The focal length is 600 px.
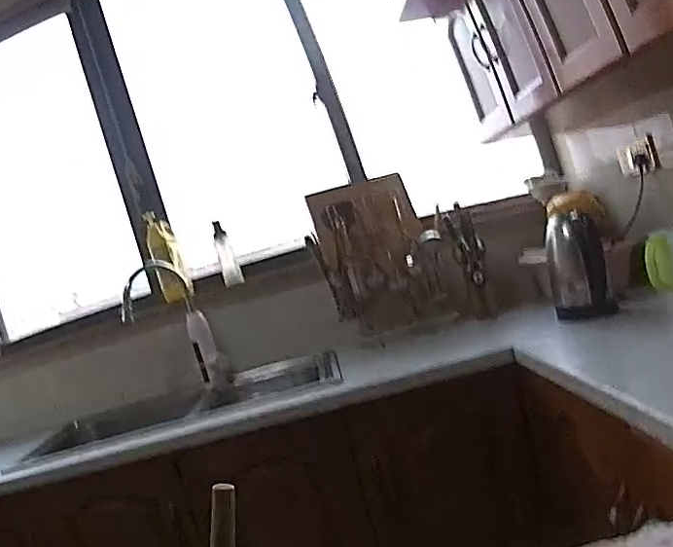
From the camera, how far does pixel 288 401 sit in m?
1.153

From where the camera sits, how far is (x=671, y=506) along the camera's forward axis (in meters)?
0.596

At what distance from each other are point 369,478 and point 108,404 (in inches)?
37.35

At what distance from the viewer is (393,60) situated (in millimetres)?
1907

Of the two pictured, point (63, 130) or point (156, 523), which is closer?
point (156, 523)

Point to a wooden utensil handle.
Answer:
(224, 540)

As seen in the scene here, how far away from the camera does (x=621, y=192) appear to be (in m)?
1.546

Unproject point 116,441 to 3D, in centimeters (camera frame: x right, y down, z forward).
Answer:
(-48.0, 36.0, 120.9)

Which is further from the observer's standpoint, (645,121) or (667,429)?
(645,121)

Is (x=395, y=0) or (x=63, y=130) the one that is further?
(x=63, y=130)

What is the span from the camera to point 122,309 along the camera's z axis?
1.700m

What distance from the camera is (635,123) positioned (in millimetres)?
1390

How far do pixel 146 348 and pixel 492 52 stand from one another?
1.295 meters

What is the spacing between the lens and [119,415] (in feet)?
5.200

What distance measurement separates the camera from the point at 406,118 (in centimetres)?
191.0

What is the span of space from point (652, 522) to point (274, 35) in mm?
1757

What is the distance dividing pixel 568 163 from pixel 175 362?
1.410 m

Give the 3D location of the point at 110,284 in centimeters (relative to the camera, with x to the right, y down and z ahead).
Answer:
(-73.0, 2.0, 186.4)
